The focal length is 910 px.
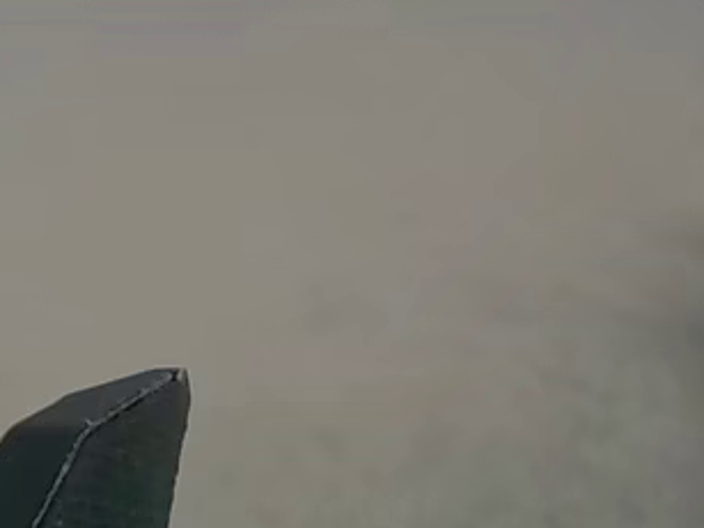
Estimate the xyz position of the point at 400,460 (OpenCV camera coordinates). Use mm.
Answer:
(11, 45, 206)

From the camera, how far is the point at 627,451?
0.697ft

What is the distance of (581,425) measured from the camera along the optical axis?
0.721 ft

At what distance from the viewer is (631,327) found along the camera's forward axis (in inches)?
10.20

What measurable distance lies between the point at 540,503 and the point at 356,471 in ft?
0.14

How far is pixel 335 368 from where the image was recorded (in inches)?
9.34

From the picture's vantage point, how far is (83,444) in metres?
0.07

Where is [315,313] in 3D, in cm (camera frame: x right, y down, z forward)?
(-1.0, 1.4, 26.0)

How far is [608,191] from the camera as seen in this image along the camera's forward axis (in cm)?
34.4

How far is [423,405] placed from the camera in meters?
0.23

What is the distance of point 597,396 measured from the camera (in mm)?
230

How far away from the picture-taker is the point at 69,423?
78 mm

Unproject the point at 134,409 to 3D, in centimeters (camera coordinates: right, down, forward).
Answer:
(-2.1, 1.4, 8.8)

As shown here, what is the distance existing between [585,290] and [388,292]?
61 millimetres
